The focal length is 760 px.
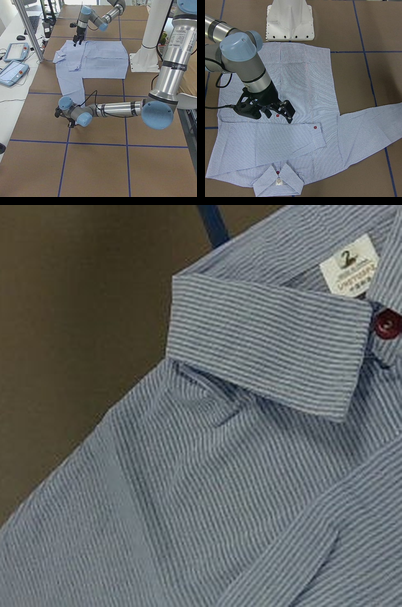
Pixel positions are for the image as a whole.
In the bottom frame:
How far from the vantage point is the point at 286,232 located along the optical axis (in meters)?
0.357

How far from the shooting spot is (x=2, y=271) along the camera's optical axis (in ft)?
1.516

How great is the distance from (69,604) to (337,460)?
0.158 m

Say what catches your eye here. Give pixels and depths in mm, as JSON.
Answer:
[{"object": "collar", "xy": [346, 307], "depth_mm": 322}]

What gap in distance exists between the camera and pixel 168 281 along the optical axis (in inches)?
15.56

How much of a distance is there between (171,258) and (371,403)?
0.454 ft

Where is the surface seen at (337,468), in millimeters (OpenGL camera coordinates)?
(58, -27, -320)

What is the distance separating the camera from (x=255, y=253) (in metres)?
0.360

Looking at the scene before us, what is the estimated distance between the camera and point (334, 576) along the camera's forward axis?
12.21 inches

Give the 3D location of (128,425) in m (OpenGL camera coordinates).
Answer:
(-0.035, -0.010, -0.384)

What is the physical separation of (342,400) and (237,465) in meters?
0.068

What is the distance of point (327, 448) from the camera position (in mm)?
325

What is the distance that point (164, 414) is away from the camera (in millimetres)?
374

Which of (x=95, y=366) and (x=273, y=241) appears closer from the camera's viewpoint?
(x=273, y=241)

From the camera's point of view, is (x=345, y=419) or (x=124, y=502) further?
(x=124, y=502)

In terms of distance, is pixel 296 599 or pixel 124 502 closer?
pixel 296 599

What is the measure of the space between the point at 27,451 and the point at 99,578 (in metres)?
0.085

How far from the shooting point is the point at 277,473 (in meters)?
0.336
